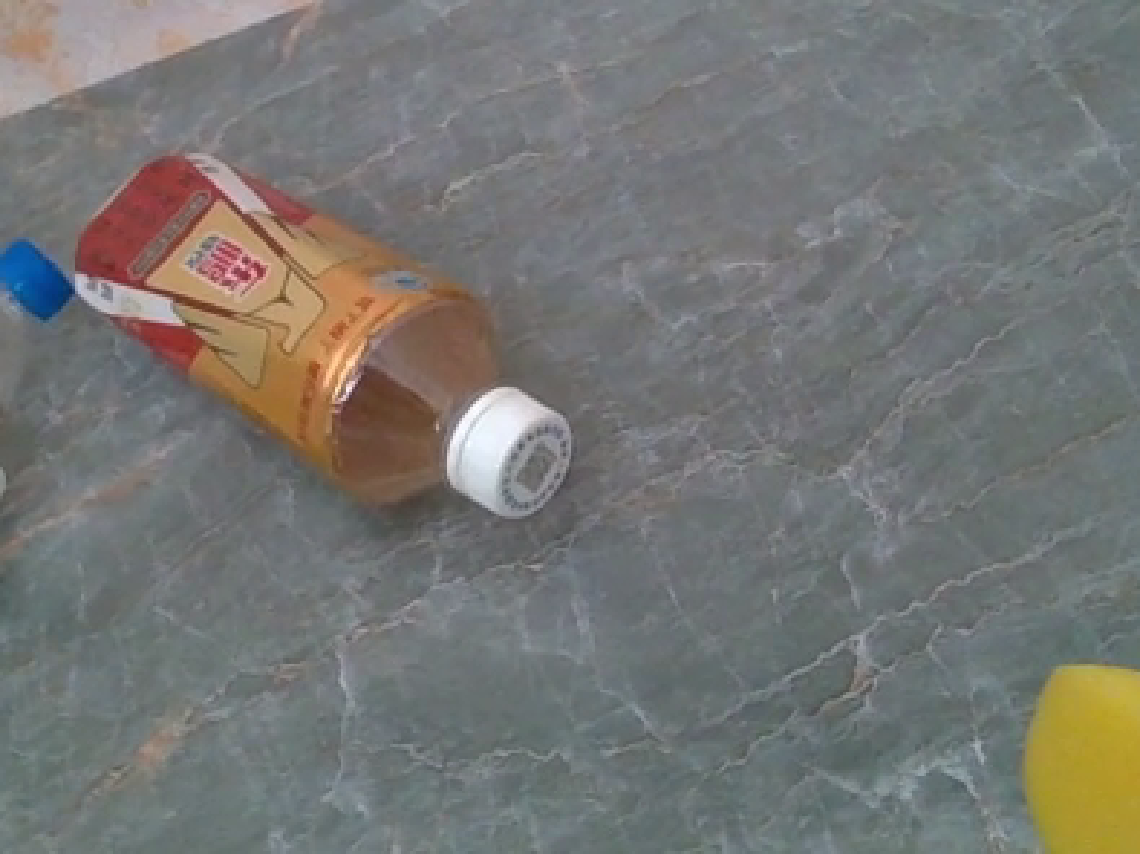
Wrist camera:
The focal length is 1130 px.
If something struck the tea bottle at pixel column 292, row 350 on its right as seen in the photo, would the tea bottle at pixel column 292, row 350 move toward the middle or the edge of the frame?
the edge

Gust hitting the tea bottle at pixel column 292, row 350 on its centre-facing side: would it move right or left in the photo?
left

